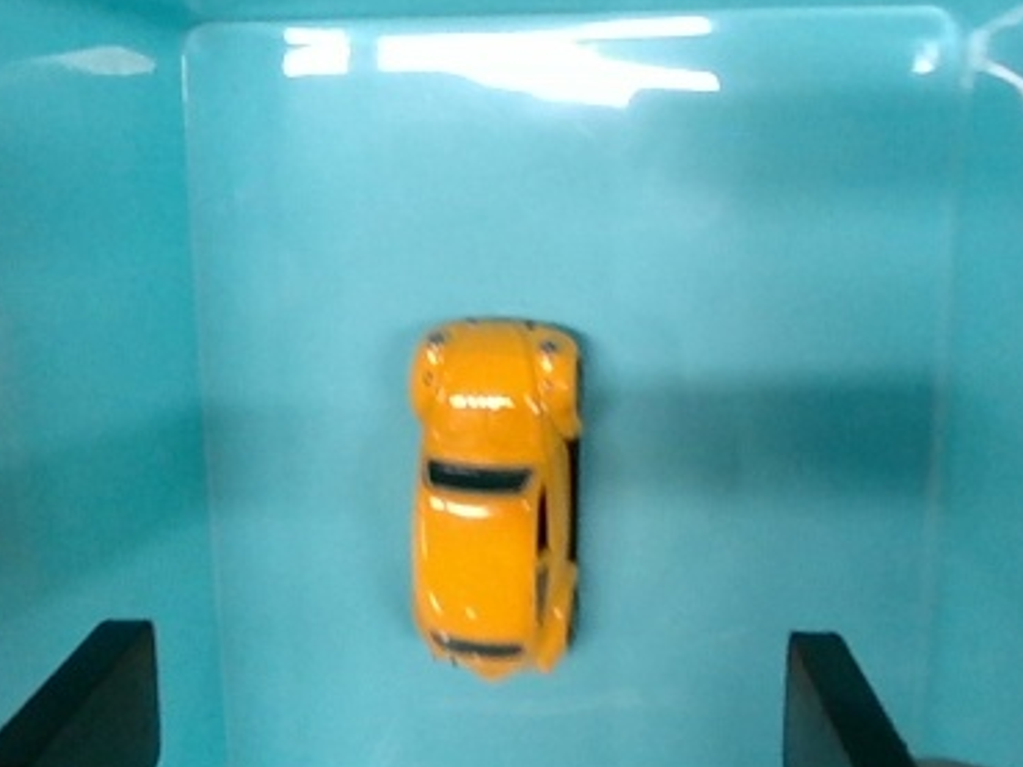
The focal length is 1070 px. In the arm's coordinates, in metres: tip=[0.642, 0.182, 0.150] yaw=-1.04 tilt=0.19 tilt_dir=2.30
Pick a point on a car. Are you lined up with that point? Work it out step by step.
Car: at (497, 497)
Where the gripper would land: (605, 433)
Error right in the picture ≈ -0.023 m
Error up in the picture ≈ -0.007 m
Picture right, in the arm's axes = (cos(yaw), sin(yaw)) = (cos(-1.04), sin(-1.04)) = (0.506, -0.862)
Picture up, in the arm's axes = (-sin(yaw), cos(yaw)) = (0.862, 0.506)
Move = error right × picture right + error up × picture up = -0.023 × (0.506, -0.862) + (-0.007) × (0.862, 0.506) = (-0.018, 0.016) m
Target = tip + move = (0.642, 0.182) + (-0.018, 0.016) = (0.624, 0.198) m
Distance to move = √((-0.018)² + 0.016²) = 0.024 m
Lined up (within 0.02 m)? 0.024 ≥ 0.02, so no
